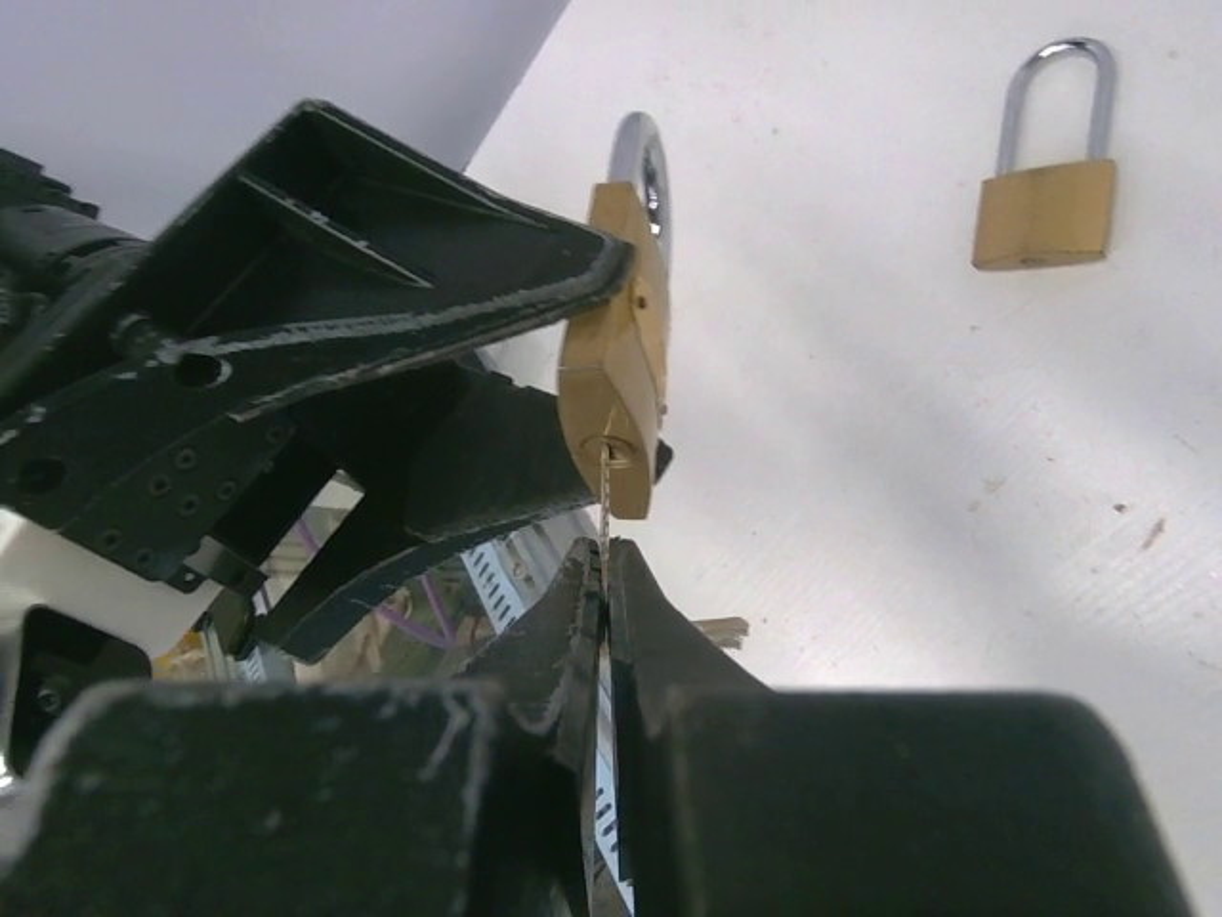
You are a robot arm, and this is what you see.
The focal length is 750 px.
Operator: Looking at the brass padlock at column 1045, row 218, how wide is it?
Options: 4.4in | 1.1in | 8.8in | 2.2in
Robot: 2.2in
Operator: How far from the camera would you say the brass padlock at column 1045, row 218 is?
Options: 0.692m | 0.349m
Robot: 0.349m
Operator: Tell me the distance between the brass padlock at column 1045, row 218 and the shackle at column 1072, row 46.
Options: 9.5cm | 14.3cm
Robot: 9.5cm
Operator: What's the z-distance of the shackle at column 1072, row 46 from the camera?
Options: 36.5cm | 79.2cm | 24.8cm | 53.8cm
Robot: 36.5cm
